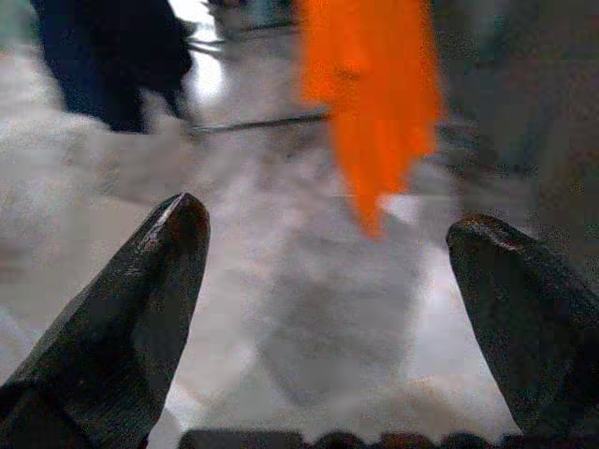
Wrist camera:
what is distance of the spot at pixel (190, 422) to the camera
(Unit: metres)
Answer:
About 0.644m from the camera.
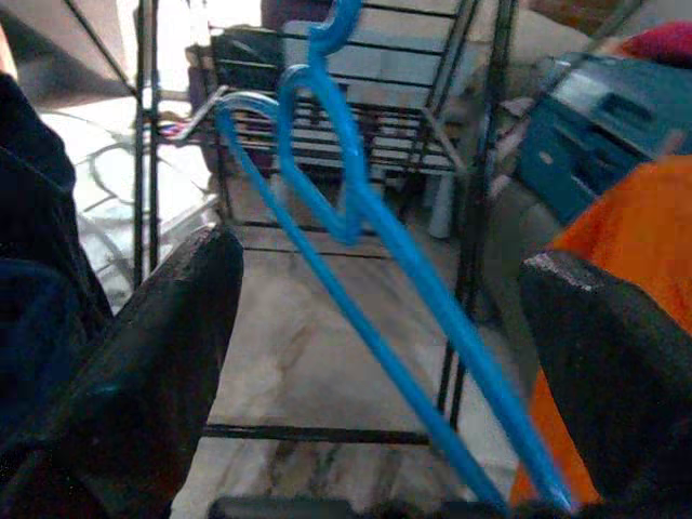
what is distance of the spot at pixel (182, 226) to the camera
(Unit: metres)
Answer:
About 1.125m from the camera.
